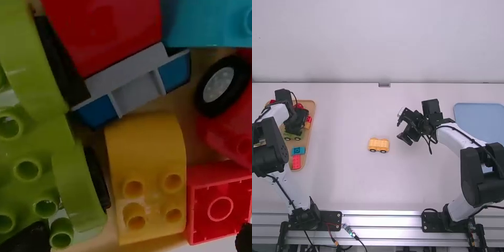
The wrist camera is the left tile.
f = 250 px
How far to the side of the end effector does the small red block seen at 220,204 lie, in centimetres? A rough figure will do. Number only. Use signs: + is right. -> 4
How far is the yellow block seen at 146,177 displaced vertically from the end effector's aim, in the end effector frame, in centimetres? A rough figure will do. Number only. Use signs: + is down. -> -2
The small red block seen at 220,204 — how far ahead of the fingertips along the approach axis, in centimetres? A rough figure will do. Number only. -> 2
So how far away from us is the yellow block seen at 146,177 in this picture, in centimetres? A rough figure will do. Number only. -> 10
